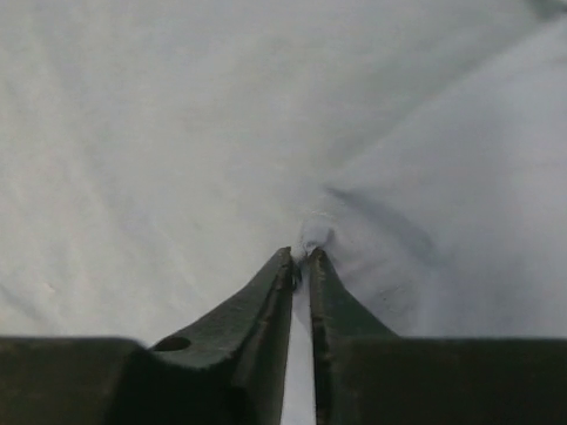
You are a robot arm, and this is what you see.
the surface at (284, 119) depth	18.5 centimetres.
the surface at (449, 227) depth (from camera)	18.3 centimetres.
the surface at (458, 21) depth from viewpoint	15.4 centimetres.
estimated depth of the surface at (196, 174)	20.6 centimetres.
